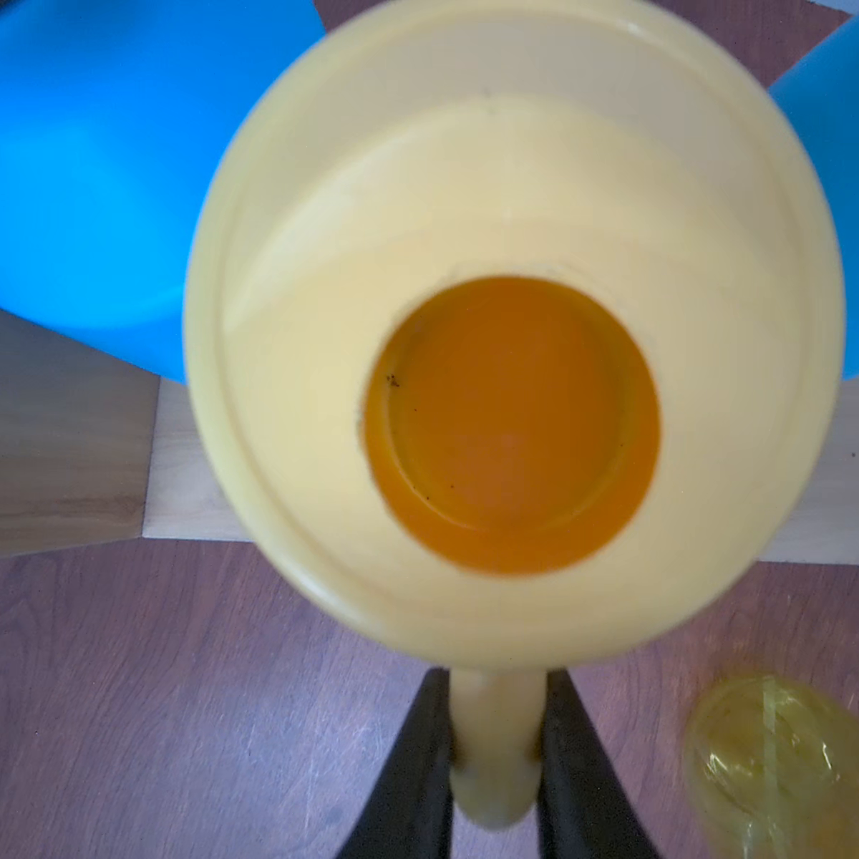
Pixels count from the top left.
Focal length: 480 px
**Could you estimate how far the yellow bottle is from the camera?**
247 millimeters.

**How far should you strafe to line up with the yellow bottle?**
Right by 155 millimeters.

